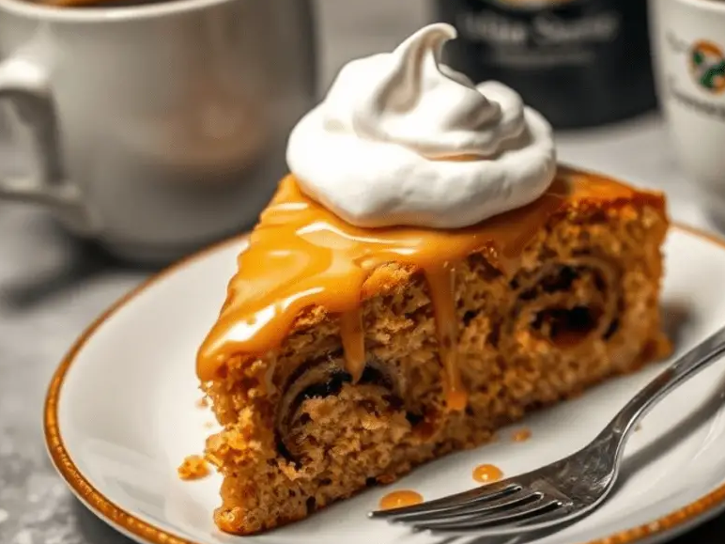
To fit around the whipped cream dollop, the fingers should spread 3 inches.
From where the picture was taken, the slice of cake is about 19 inches away.
